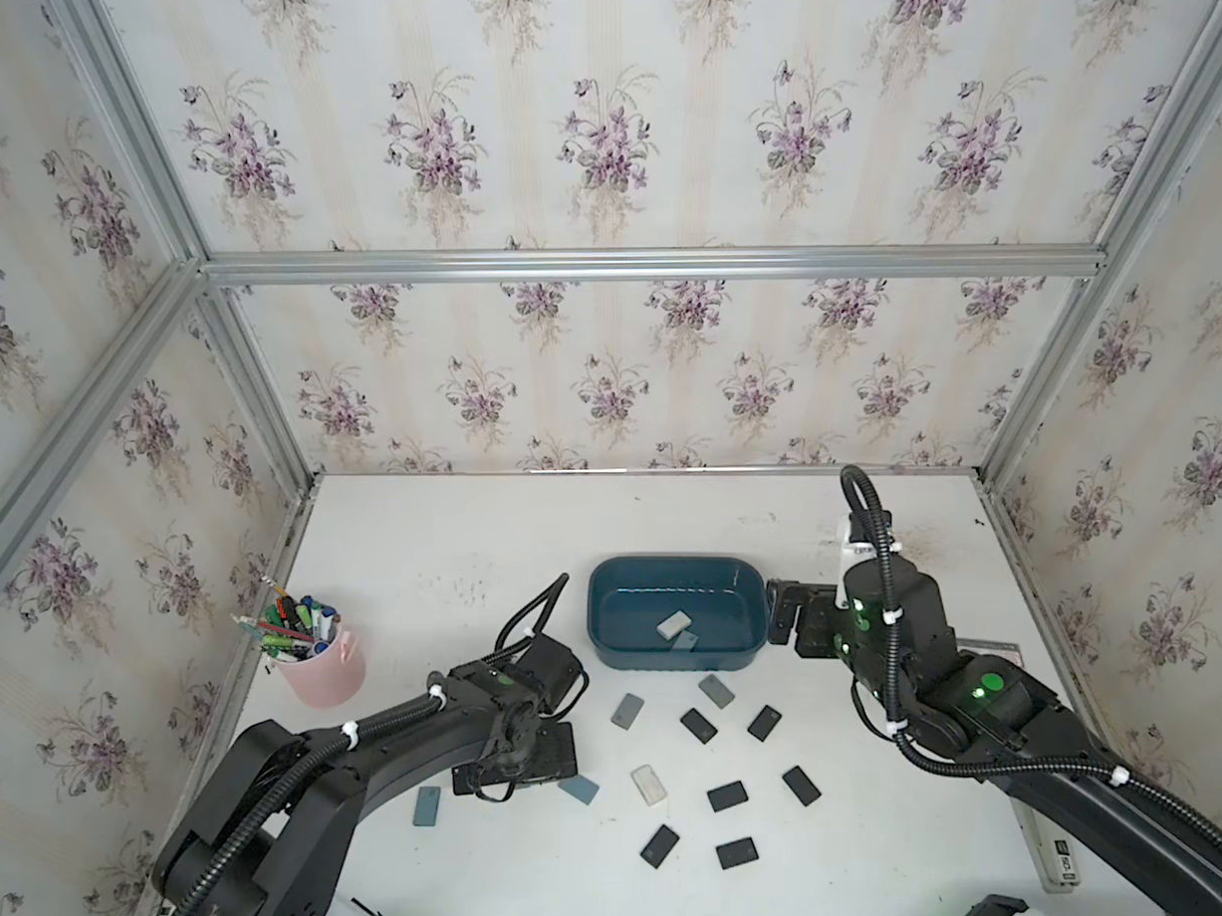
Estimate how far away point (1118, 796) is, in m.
0.47
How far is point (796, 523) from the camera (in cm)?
115.9
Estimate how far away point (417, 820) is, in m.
0.85
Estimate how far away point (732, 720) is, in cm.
94.2
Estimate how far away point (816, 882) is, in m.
0.82
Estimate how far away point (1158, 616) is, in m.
0.91
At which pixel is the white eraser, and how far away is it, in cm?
(644, 778), 88.5 cm
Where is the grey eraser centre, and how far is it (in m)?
(627, 708), 0.948 m
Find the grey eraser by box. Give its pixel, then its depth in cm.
(715, 691), 96.4 cm
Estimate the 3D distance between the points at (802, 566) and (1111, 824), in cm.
65.6
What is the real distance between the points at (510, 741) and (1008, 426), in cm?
96.9
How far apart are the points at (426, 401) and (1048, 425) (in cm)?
97.7
